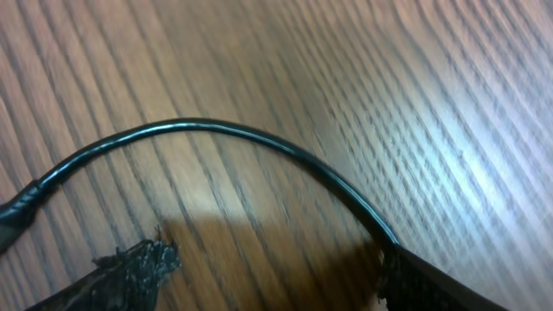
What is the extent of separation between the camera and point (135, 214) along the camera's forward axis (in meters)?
0.101

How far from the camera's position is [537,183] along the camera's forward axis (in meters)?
0.103

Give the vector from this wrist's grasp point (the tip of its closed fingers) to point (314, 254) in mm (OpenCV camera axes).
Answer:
(14, 1, 5)

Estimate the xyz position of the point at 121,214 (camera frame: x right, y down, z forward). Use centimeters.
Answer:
(-5.5, 2.2, 10.1)

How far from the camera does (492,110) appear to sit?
0.105 metres

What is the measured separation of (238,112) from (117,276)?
63 millimetres

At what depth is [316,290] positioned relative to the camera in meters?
0.098

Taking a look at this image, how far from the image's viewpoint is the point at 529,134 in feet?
0.343

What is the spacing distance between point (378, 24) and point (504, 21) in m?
0.050

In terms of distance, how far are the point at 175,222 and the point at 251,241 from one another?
28mm

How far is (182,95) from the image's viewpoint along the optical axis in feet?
0.346

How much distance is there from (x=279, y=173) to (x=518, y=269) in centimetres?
9.2

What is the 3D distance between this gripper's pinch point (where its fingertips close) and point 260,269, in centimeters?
0.9

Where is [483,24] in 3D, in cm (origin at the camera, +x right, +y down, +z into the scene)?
(8.2, -5.1, 10.9)

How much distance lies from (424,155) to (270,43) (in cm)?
7.2

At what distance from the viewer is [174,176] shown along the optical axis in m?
0.102

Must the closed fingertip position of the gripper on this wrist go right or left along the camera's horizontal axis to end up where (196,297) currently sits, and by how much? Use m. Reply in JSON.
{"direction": "left", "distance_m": 0.027}

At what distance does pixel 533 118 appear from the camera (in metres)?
0.105

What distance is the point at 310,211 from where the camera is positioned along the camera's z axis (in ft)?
0.333

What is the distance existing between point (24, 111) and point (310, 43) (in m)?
0.111

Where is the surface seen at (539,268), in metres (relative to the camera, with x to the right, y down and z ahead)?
(0.095, 0.041, 0.100)
